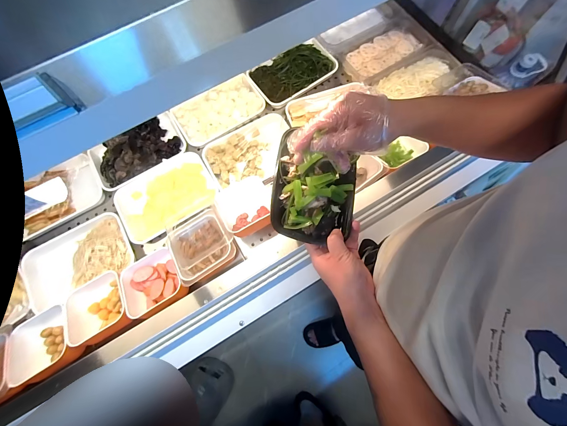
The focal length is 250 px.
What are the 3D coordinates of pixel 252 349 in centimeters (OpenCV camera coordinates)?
(-16.2, 71.1, 128.4)

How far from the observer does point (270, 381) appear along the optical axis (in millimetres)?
1243

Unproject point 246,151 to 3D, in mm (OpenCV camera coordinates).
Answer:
(-119, -200, 797)

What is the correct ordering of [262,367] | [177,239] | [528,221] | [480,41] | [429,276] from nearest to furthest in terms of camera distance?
1. [528,221]
2. [429,276]
3. [177,239]
4. [262,367]
5. [480,41]

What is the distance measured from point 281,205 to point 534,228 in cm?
31.2

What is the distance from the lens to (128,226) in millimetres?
782

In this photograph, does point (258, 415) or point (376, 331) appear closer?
point (376, 331)

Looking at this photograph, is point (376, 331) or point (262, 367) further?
point (262, 367)

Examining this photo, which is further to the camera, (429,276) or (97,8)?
(97,8)

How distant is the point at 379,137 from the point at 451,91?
2.281ft

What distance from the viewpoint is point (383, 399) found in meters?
0.308

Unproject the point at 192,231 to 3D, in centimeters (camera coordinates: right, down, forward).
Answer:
(-26.3, 5.3, 70.9)

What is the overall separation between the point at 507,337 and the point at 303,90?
33.63 inches

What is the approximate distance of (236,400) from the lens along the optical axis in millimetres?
1120

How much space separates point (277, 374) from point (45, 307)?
3.323 ft

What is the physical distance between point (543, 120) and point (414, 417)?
41.4cm

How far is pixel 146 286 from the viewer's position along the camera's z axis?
2.274 ft

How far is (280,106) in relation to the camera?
0.859m

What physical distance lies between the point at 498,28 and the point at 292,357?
2058 mm

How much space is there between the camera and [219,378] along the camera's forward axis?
45.15 inches

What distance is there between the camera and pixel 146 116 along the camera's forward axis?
9.57 inches

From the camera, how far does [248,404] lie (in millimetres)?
1130

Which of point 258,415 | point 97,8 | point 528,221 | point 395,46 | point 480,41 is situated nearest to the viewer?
point 528,221
